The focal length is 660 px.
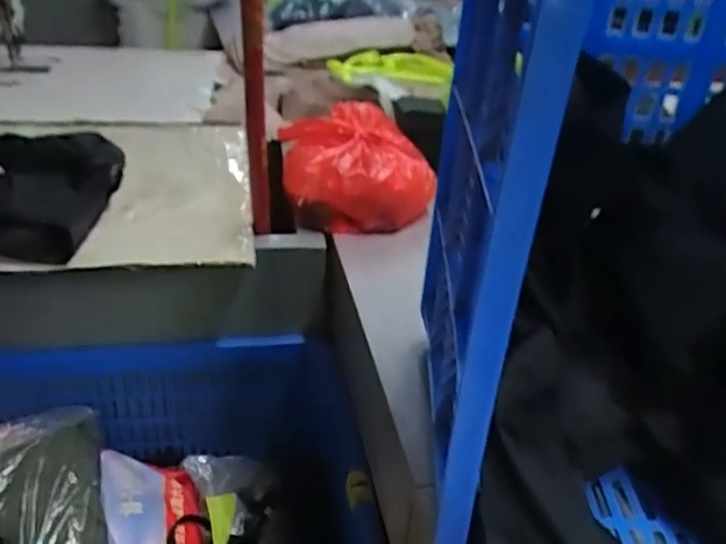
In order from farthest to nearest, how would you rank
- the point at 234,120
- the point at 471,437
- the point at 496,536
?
1. the point at 234,120
2. the point at 496,536
3. the point at 471,437

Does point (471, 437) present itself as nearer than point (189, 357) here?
Yes

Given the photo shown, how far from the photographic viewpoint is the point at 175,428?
88.7cm

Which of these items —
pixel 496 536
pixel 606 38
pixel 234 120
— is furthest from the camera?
pixel 234 120

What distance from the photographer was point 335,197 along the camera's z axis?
80.7 centimetres

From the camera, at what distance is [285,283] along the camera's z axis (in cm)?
81.6

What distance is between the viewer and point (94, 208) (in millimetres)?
773

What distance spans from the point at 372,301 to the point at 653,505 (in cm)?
31.9

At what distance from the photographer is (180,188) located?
893mm

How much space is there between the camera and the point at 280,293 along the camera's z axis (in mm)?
824

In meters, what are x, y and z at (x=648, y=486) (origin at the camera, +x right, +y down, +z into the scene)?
(0.208, 0.156, 0.476)

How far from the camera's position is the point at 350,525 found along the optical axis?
668 mm

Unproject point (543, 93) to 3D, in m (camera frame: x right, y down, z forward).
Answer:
(0.068, -0.067, 0.245)

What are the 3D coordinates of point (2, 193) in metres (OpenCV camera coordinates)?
(-0.427, -0.093, 0.778)

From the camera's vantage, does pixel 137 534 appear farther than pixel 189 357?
No

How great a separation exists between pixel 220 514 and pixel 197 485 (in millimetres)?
62

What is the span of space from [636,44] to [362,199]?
37.4cm

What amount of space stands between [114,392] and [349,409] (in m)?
0.32

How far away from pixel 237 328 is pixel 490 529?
0.53 m

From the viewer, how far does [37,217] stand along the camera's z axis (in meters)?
0.77

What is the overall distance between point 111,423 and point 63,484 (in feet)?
0.46

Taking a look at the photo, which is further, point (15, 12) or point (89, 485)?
point (15, 12)

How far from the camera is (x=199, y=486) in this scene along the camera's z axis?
0.88 metres
